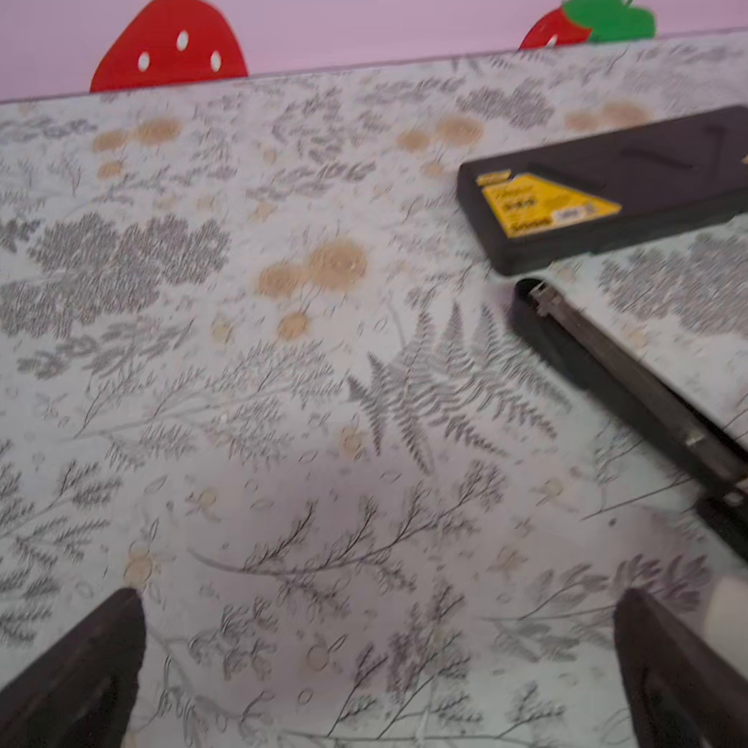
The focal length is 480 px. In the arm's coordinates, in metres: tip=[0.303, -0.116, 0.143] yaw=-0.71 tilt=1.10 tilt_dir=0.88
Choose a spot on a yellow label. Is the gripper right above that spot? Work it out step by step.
Yellow label: at (542, 203)
Where the gripper would land: (386, 670)
Error right in the image: about 0.109 m
Error up in the image: about 0.243 m
Image right, in the arm's axes = (cos(yaw), sin(yaw)) = (cos(-0.71), sin(-0.71)) = (0.758, -0.652)
Image up, in the arm's axes = (-sin(yaw), cos(yaw)) = (0.652, 0.758)
Move = error right * image right + error up * image up = 0.109 * (0.758, -0.652) + 0.243 * (0.652, 0.758) = (0.241, 0.113) m
Target = tip + move = (0.303, -0.116) + (0.241, 0.113) = (0.544, -0.003) m
Length of the move = sqrt(0.241^2 + 0.113^2) = 0.266 m
Lined up (within 0.02 m)? 0.266 >= 0.02, so no
